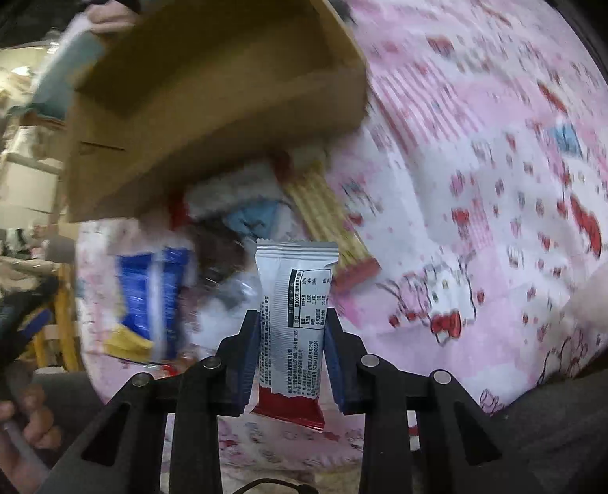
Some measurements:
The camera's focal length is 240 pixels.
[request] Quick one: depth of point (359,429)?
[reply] around 13.5 centimetres
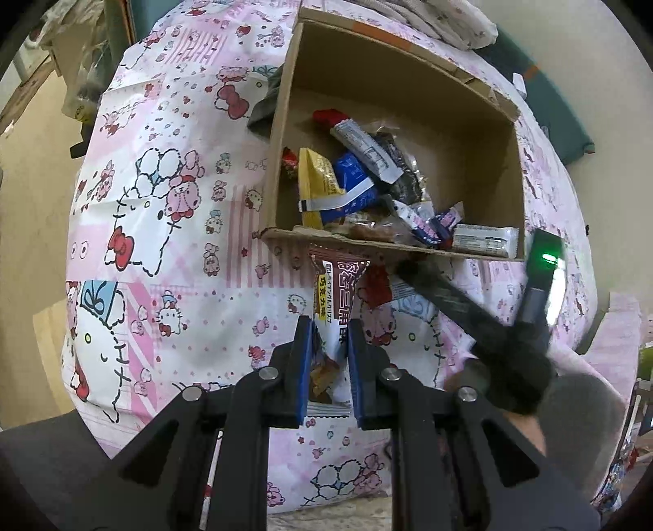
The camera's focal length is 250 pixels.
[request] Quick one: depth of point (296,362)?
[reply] around 8.6 centimetres
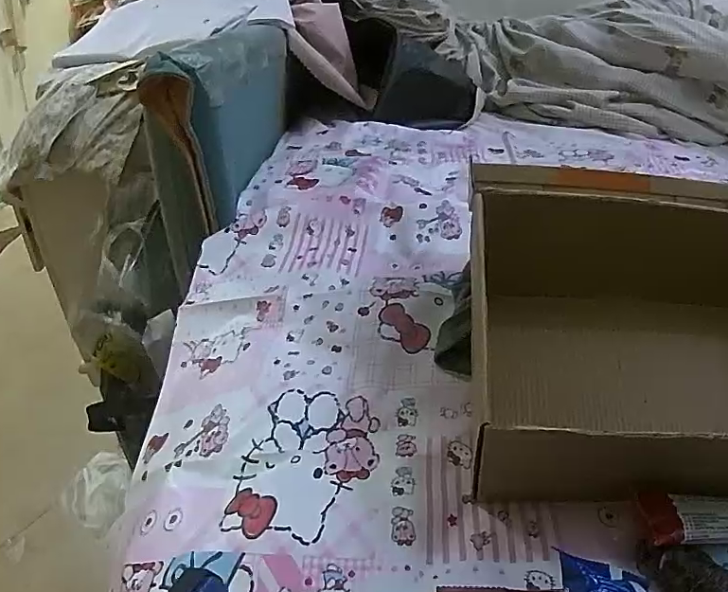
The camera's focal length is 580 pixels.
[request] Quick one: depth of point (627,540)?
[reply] around 30.3 centimetres
